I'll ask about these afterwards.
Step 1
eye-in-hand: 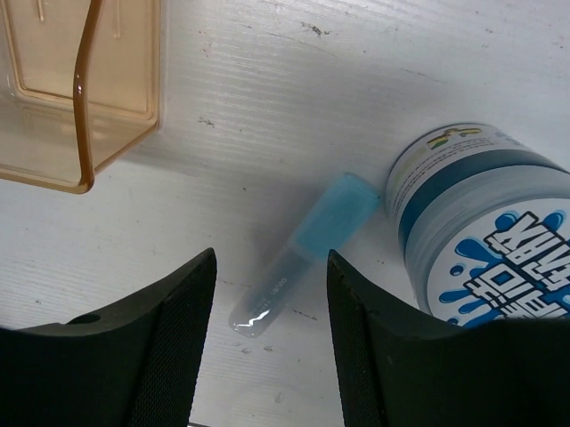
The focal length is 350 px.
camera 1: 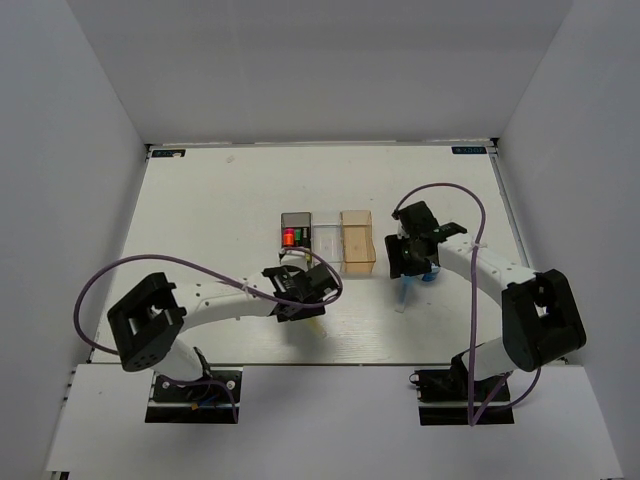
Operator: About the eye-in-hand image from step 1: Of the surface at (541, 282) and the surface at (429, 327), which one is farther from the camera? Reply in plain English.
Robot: I think the surface at (541, 282).
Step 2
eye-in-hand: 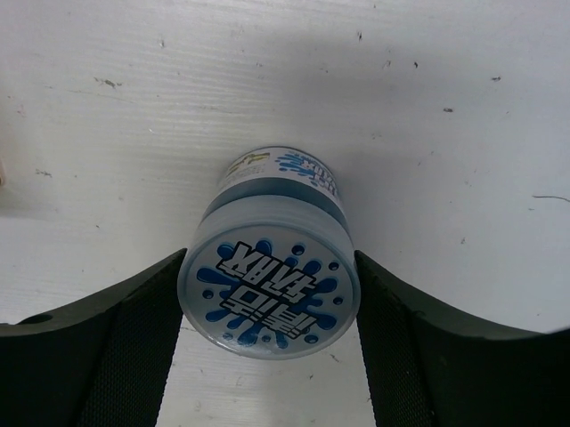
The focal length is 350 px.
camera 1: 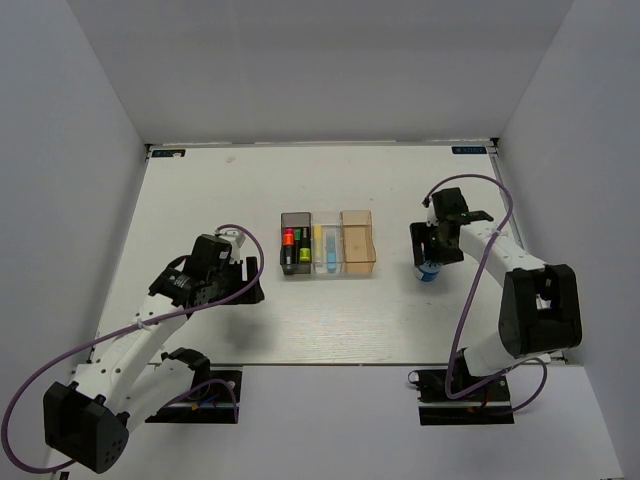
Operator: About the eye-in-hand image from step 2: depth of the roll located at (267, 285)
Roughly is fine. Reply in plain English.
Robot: Its depth is about 117 millimeters.
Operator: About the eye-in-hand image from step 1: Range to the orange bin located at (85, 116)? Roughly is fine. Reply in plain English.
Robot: That's 99 millimeters.
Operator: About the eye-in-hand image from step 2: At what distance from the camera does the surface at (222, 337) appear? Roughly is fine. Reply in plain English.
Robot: It's roughly 130 millimeters from the lens.
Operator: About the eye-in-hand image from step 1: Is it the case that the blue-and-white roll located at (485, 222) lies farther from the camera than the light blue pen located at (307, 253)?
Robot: No
